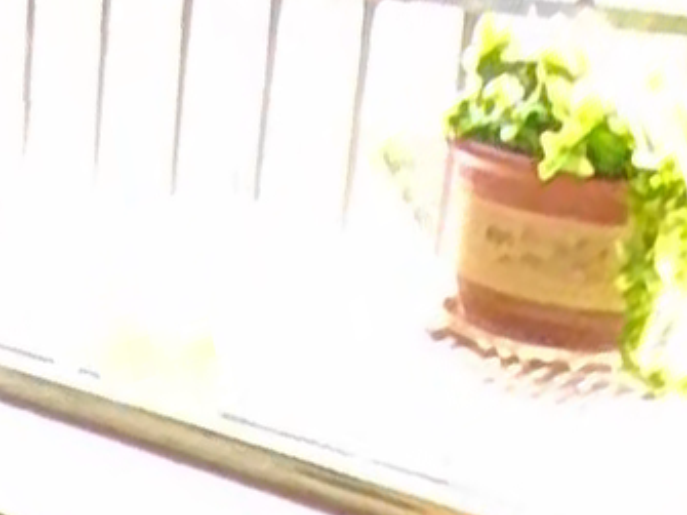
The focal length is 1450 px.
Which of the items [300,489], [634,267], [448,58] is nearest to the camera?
[300,489]

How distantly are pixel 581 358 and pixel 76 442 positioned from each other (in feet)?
2.009

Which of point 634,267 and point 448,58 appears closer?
point 634,267

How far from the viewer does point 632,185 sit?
121.5cm

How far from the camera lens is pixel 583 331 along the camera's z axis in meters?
1.364

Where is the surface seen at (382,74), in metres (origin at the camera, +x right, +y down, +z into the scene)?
(0.050, -0.241, 1.947)

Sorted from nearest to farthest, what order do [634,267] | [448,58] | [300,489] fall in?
[300,489] → [634,267] → [448,58]

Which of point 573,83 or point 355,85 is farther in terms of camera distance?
point 355,85

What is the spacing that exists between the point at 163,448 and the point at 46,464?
8.0cm

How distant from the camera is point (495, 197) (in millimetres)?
1333

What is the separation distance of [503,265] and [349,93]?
737mm

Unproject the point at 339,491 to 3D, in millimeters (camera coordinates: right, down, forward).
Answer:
(-2, 131, 811)

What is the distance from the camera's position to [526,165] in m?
1.307

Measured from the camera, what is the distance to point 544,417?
4.167 ft

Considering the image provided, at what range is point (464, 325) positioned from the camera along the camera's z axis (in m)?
1.389

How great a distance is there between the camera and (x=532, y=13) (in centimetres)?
143.9

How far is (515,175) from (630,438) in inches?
9.84

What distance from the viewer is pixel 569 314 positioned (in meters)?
1.367

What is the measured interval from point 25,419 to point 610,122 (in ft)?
2.032

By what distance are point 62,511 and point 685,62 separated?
0.919 m

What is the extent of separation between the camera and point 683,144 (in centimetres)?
127.9

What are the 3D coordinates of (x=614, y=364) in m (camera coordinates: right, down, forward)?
(0.244, 0.098, 1.346)

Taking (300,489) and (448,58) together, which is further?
(448,58)
